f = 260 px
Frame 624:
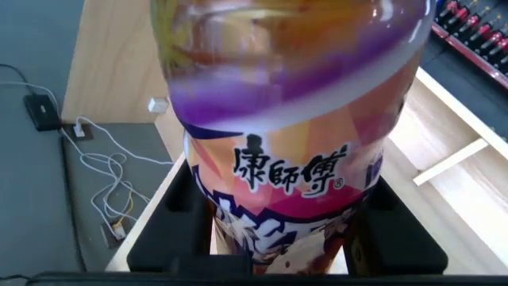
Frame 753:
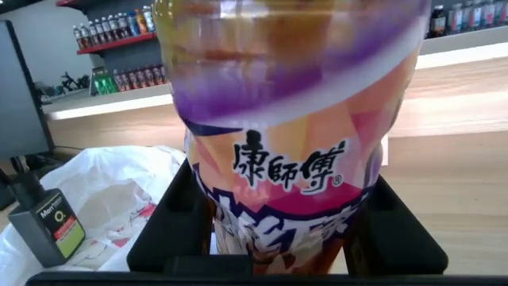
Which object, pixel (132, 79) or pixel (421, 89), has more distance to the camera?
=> pixel (132, 79)
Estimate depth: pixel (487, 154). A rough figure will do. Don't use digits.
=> thirty-eight centimetres
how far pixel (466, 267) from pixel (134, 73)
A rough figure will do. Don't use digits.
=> two hundred seventeen centimetres
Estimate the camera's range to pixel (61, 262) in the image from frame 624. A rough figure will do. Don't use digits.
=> ninety-three centimetres
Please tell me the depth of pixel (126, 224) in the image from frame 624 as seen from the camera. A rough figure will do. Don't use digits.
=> one hundred thirteen centimetres
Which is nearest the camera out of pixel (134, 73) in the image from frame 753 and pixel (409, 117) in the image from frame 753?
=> pixel (409, 117) in the image from frame 753
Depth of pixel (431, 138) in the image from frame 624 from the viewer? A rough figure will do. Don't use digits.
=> sixty-four centimetres
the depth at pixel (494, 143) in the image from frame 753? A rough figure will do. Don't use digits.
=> forty-one centimetres
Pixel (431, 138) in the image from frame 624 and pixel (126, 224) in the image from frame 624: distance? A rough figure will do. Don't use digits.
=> one hundred seventeen centimetres
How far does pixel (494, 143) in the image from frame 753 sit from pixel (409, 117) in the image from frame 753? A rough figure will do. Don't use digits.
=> twelve centimetres
